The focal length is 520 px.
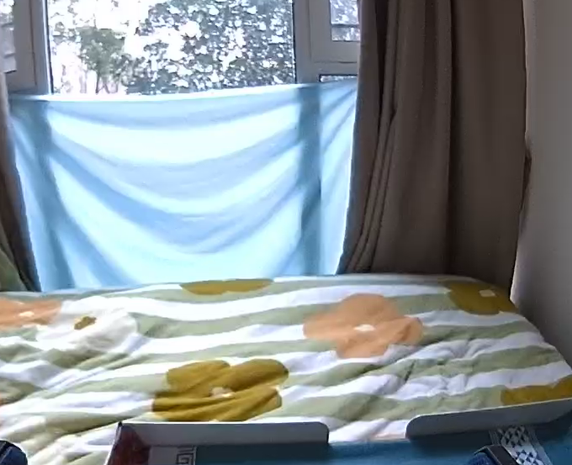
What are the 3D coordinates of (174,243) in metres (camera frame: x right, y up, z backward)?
(-0.383, -0.034, -1.772)

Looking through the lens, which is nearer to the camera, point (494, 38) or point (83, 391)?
point (83, 391)

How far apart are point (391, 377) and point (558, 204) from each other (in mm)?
720

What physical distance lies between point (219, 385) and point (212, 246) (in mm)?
787

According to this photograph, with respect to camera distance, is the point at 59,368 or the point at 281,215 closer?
the point at 59,368

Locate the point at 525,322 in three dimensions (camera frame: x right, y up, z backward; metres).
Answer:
(0.644, -0.223, -1.273)

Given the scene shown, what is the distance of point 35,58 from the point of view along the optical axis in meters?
1.584

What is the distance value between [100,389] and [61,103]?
1.054m

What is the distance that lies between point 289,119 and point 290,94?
85 millimetres

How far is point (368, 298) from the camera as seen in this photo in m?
1.384

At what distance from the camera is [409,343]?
3.958 feet

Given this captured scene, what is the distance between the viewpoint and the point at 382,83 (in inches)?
59.50

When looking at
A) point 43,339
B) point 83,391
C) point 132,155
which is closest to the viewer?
point 83,391

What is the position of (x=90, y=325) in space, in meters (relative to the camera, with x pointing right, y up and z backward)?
(-0.502, -0.232, -1.254)

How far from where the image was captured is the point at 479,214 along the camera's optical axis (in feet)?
5.210

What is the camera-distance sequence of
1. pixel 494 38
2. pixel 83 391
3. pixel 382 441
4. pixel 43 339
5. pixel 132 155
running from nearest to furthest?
pixel 382 441 < pixel 83 391 < pixel 43 339 < pixel 494 38 < pixel 132 155

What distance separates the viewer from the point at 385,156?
1.550 m

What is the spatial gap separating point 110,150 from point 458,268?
1233mm

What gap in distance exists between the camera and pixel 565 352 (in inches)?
49.87

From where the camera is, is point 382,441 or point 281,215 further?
point 281,215

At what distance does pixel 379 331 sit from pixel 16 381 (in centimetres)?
88.2

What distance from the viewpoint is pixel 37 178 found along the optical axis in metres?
1.680

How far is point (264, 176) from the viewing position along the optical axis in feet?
5.735
